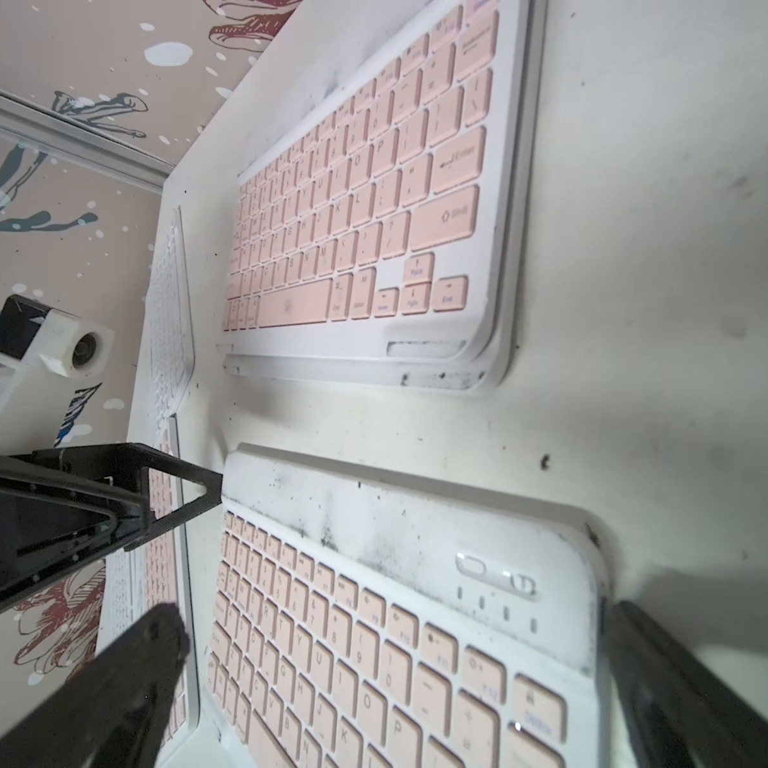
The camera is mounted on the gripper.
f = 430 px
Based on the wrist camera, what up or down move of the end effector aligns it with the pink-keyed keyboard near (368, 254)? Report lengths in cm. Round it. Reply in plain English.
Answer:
Around 5 centimeters up, I think.
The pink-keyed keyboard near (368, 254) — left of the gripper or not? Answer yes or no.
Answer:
yes
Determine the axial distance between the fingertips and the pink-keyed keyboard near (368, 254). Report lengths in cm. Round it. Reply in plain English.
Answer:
Around 11 centimeters forward.
